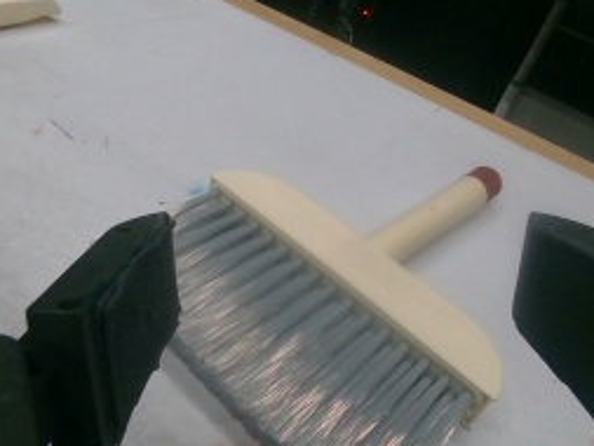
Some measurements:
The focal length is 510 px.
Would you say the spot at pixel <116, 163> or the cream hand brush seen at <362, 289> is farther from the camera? The spot at pixel <116, 163> is deeper.
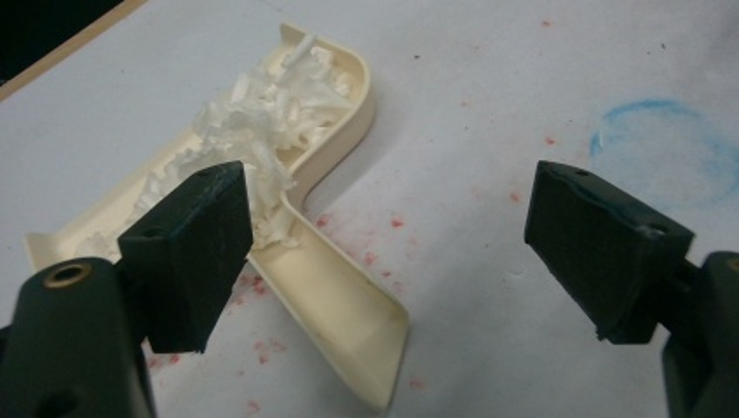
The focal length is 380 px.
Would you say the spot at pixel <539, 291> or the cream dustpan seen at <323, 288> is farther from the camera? The cream dustpan seen at <323, 288> is deeper.
